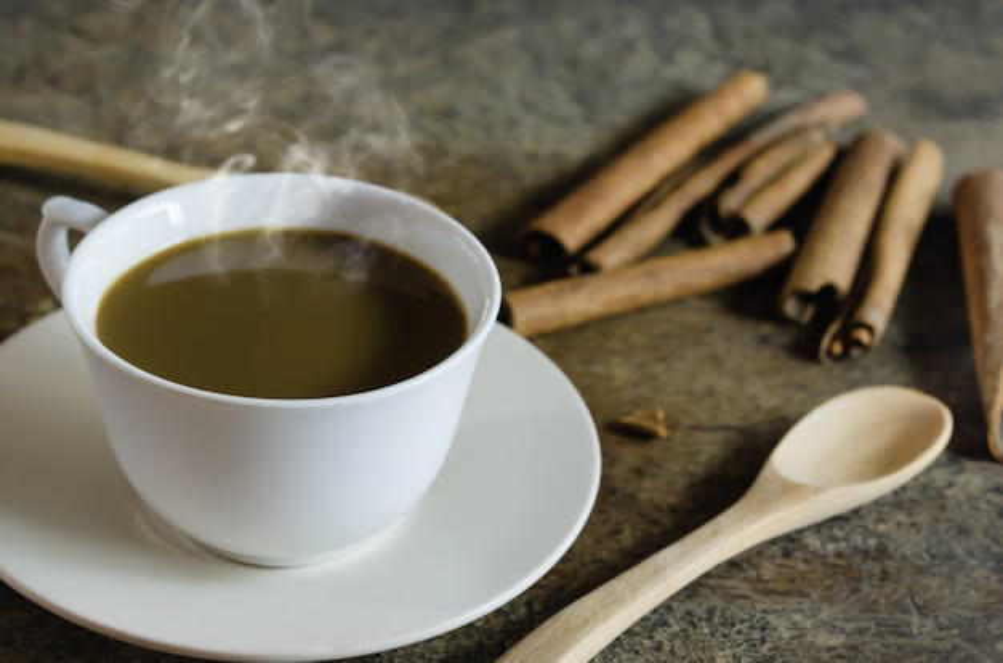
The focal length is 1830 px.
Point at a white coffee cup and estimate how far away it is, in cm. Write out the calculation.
Pixel: (255, 439)
Endpoints: (50, 199), (418, 497)
Size in the image = sqrt((418 - 50)^2 + (497 - 199)^2) = 474 px
True size: about 8.7 cm
Distance from the camera = focal length * true size / size in the image = 1830 * 8.7 / 474 = 33.6 cm
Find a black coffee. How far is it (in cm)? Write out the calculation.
Pixel: (281, 316)
Endpoints: (98, 313), (463, 316)
Size in the image = sqrt((463 - 98)^2 + (316 - 313)^2) = 365 px
True size: about 7.2 cm
Distance from the camera = focal length * true size / size in the image = 1830 * 7.2 / 365 = 36.1 cm
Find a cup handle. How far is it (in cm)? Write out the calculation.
Pixel: (58, 236)
Endpoints: (45, 281), (74, 199)
Size in the image = sqrt((74 - 45)^2 + (281 - 199)^2) = 87 px
True size: about 1.7 cm
Distance from the camera = focal length * true size / size in the image = 1830 * 1.7 / 87 = 35.8 cm
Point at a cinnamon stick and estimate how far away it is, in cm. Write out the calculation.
Pixel: (712, 180)
Endpoints: (577, 269), (856, 93)
Size in the image = sqrt((856 - 577)^2 + (269 - 93)^2) = 330 px
True size: about 9.3 cm
Distance from the camera = focal length * true size / size in the image = 1830 * 9.3 / 330 = 51.6 cm
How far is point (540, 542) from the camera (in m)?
0.349
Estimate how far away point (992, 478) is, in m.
0.418
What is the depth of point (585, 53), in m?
0.617
